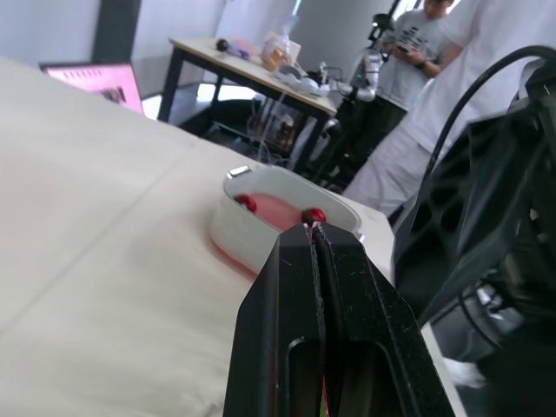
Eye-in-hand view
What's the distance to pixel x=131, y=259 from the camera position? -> Around 12.8 inches.
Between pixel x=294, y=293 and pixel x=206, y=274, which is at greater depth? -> Pixel x=206, y=274.
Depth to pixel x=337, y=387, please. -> Around 2.4 inches.
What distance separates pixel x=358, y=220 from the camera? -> Around 16.2 inches.
